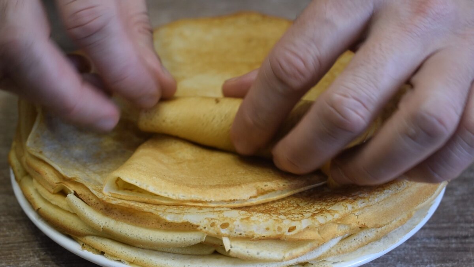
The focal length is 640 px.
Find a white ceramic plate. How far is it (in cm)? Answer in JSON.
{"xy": [109, 262], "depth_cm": 29.4}
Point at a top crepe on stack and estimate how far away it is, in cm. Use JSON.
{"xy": [198, 179], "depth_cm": 31.2}
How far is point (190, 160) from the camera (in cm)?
33.5
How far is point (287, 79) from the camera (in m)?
0.288
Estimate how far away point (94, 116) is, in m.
0.306
